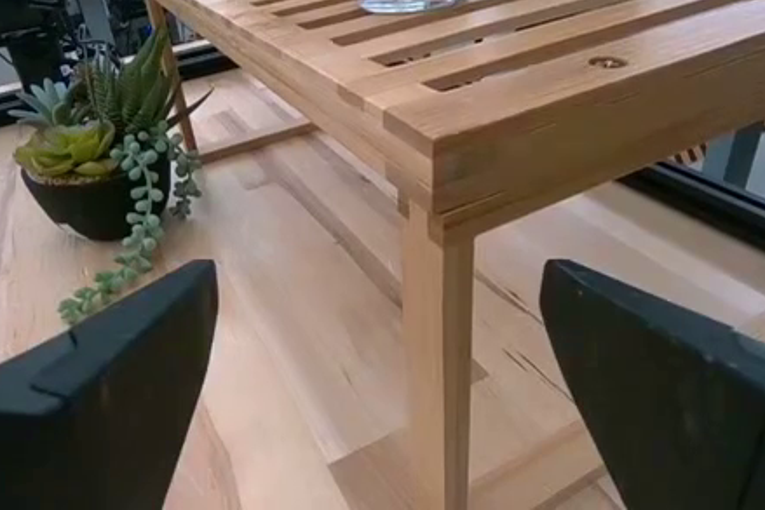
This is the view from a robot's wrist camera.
fingertip advance needed to reach the plant near (63,152) ... 25.2 centimeters
the plant near (63,152) horizontal side vs hand ... left
